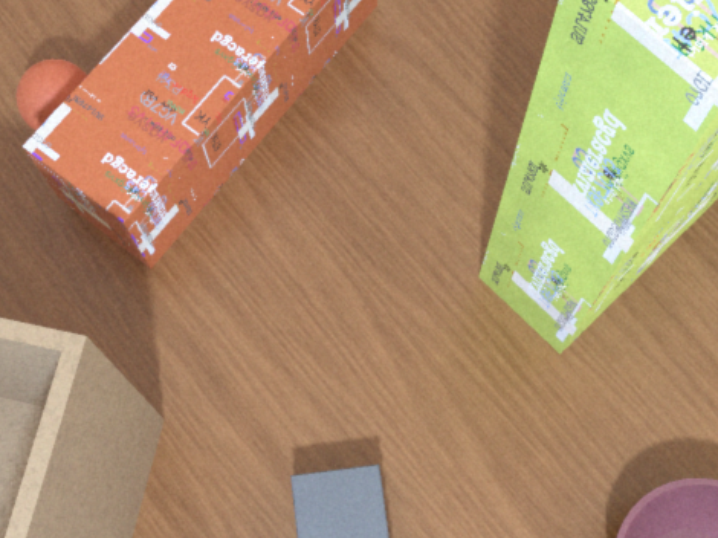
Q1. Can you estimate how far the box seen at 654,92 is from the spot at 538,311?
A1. Approximately 24.3 cm

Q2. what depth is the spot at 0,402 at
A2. Approximately 59.0 cm

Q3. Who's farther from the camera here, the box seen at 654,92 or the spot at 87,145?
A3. The spot at 87,145

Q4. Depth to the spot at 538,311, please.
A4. Approximately 57.4 cm

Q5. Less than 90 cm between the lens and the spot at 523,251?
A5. Yes

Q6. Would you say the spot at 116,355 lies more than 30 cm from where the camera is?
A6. Yes

